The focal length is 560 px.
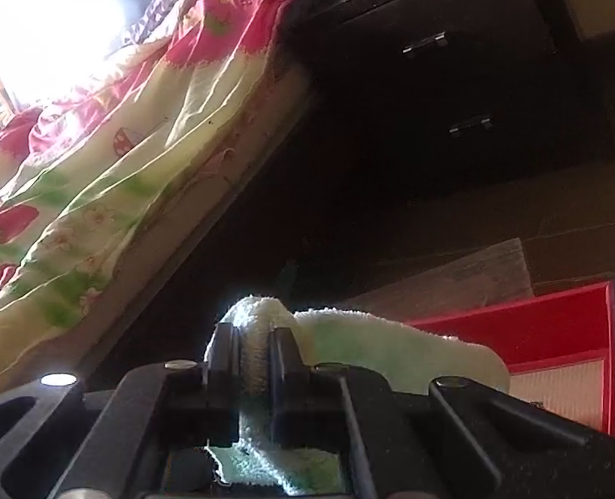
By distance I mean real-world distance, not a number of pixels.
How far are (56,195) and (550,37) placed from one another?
0.925 metres

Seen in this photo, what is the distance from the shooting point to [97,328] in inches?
27.40

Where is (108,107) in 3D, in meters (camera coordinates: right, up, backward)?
(-0.515, 0.368, -1.368)

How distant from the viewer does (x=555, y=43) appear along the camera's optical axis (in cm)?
86.9

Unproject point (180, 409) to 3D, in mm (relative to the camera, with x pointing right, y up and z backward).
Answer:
(-21, -27, -90)

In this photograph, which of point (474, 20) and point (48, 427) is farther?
point (474, 20)

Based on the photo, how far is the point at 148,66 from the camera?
1322 millimetres

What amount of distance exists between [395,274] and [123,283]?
1.854 ft

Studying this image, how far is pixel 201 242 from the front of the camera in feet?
2.819

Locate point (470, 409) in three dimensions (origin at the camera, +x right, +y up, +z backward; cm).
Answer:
(2.5, -2.5, -8.2)

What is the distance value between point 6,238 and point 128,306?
32.0cm

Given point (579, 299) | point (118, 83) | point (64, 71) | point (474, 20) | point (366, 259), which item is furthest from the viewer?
point (64, 71)

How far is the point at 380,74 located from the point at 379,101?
0.204 feet

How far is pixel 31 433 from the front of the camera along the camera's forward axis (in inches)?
2.67

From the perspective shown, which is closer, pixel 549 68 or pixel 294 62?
pixel 549 68

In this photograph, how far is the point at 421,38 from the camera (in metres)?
0.972

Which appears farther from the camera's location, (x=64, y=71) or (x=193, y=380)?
(x=64, y=71)

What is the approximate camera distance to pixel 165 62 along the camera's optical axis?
111.1 centimetres

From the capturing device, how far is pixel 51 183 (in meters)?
0.956

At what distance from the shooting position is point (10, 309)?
2.005 ft

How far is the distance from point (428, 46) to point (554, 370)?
0.738 meters

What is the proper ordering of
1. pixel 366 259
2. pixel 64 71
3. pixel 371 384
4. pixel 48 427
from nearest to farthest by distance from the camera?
pixel 48 427, pixel 371 384, pixel 366 259, pixel 64 71

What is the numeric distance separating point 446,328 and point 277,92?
0.742m
